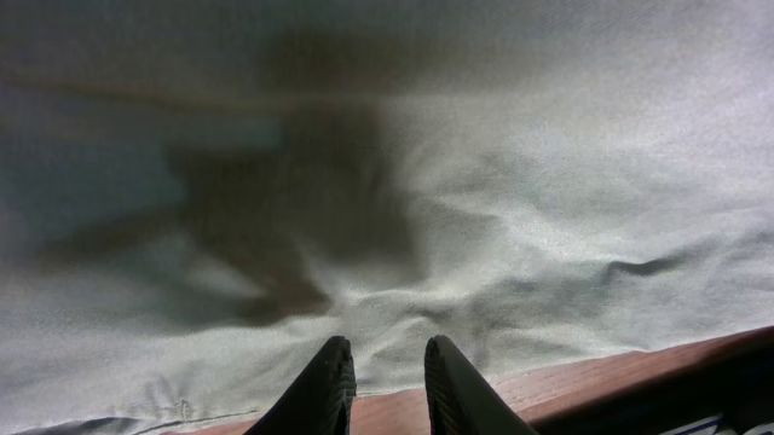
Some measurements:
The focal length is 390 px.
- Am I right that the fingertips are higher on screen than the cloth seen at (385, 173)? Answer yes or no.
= no
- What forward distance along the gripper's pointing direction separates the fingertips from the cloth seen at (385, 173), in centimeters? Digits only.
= 1.0
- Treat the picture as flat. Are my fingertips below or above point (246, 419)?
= above
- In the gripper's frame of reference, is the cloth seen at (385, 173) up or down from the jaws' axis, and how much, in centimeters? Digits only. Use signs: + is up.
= 4.3
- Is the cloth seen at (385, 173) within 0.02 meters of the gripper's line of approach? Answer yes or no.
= no
